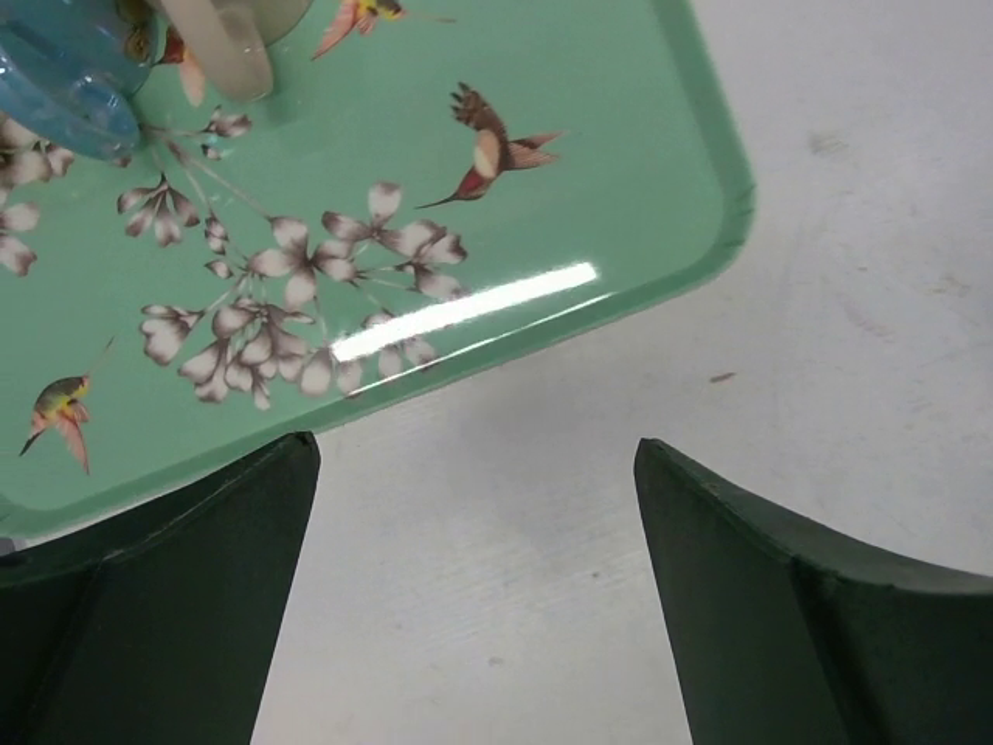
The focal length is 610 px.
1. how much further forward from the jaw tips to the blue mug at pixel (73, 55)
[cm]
20.6 cm forward.
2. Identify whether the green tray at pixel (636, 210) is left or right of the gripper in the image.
Right, as far as I can tell.
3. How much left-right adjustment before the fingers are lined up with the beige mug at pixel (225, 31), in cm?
About 10.6 cm left.
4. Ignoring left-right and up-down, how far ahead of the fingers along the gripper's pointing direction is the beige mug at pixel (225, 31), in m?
It's 0.181 m.
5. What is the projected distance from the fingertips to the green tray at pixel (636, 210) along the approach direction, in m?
0.183 m in the pointing direction.
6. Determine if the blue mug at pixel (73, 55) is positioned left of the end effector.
Yes.
